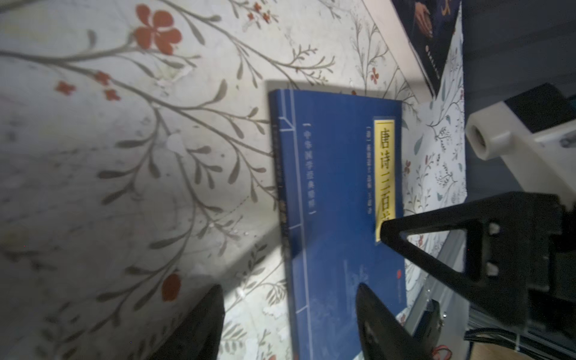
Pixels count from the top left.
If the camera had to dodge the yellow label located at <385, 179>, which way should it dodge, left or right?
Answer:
left
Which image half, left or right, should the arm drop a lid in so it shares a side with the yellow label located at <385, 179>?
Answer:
right
